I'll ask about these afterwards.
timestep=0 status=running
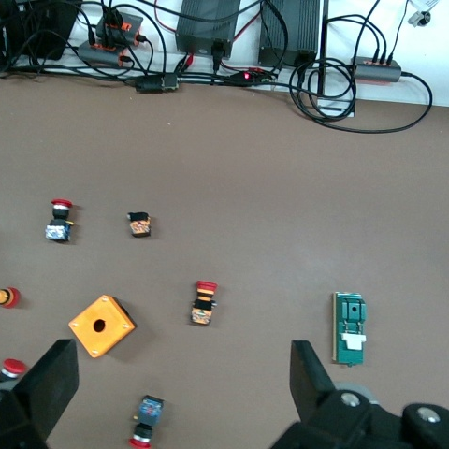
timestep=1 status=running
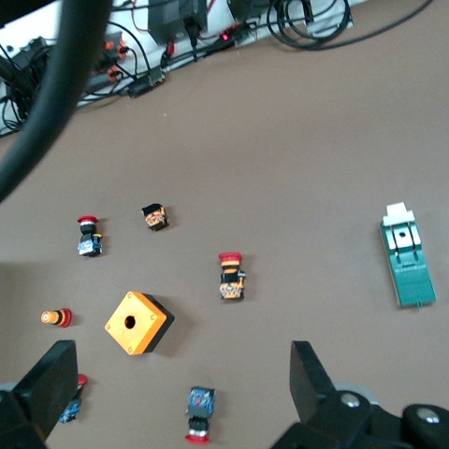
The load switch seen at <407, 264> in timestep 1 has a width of 0.05m.
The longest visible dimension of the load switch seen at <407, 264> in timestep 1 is 0.14m.
